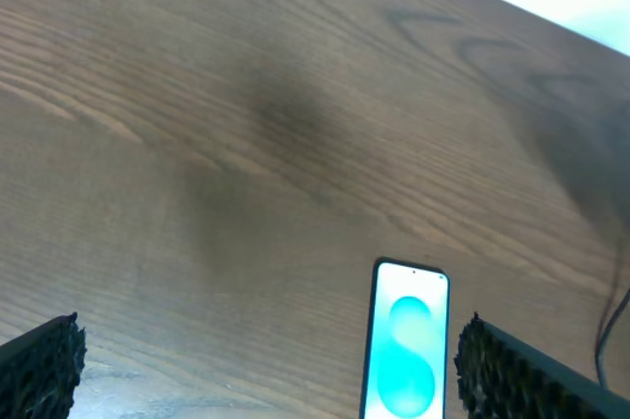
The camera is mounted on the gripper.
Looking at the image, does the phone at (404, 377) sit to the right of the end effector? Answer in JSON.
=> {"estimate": true}
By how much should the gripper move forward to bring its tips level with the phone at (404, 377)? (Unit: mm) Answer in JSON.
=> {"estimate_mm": 168}
